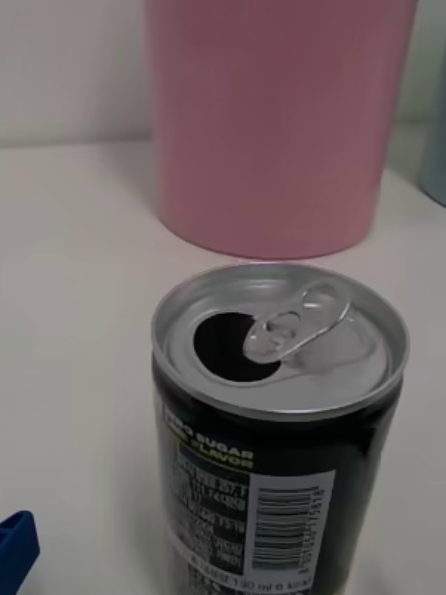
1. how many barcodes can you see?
there's one barcode.
2. the depth at the spot at <20, 310>? Tell me briefly.
Roughly 12.4 inches.
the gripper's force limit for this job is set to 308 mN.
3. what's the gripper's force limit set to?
it's set to 308 mN.
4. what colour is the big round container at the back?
it's pink.
5. Depth to the spot at <215, 85>, please. Tell me briefly.
Roughly 12.5 inches from the viewpoint.
6. Is the pink bin located at <285, 59> nearer than 20 inches to the camera or not? (Y/N)
Y
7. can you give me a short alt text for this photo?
an opened drink can on a white surface with a pink container behind it.
